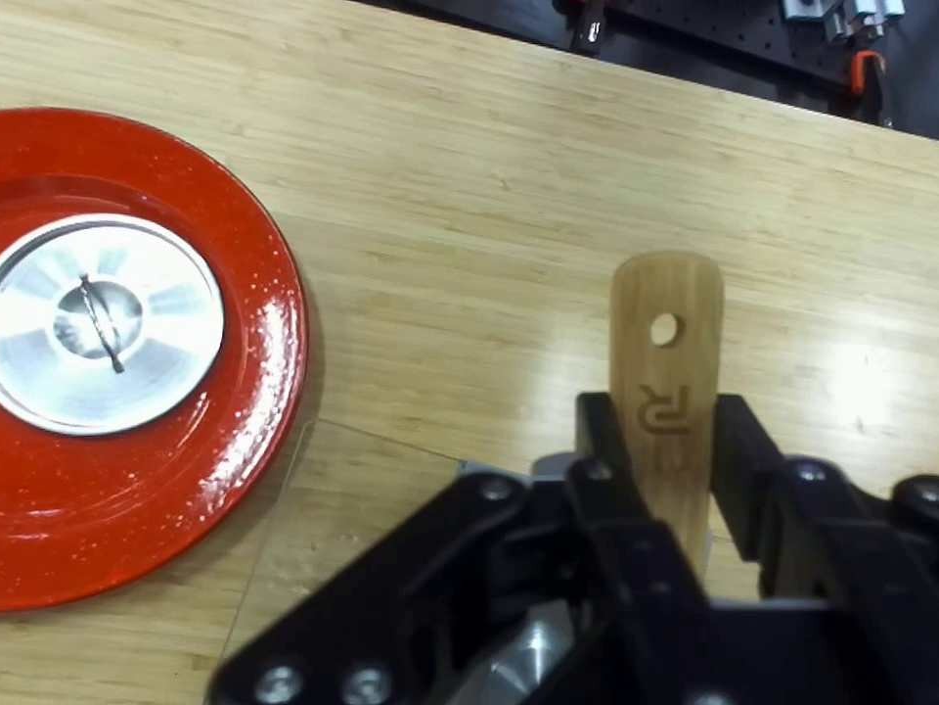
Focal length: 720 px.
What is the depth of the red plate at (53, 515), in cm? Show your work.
Actual span: about 24.3 cm
Edge pixels: (109, 117), (109, 587)
Span in the image = 587 - 117 = 470 px
Depth = focal length * actual span / span in the image = 720 * 24.3 / 470 = 37.2 cm
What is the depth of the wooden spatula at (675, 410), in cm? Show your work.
Actual span: about 2.2 cm
Edge pixels: (615, 406), (713, 413)
Span in the image = sqrt((713 - 615)^2 + (413 - 406)^2) = 98 px
Depth = focal length * actual span / span in the image = 720 * 2.2 / 98 = 16.2 cm
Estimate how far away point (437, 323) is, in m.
0.422
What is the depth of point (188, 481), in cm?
35.8
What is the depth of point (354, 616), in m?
0.090
